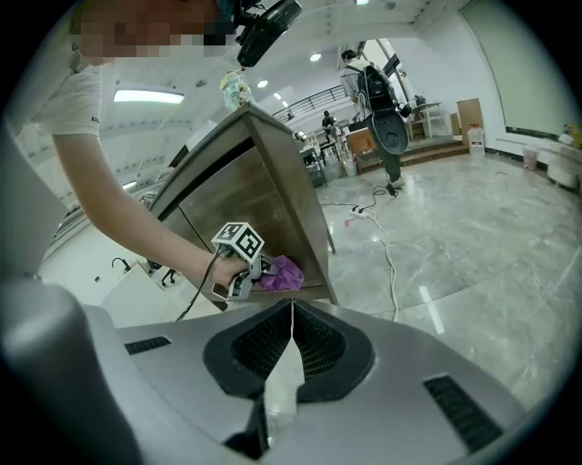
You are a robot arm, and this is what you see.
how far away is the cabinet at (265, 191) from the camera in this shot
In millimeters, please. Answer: 314 millimetres
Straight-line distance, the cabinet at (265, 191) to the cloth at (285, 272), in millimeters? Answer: 236 millimetres
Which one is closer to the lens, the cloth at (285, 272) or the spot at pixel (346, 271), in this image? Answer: the cloth at (285, 272)
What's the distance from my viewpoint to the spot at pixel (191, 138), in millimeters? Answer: 2844 millimetres
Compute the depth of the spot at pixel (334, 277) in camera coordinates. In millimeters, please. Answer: 702 millimetres
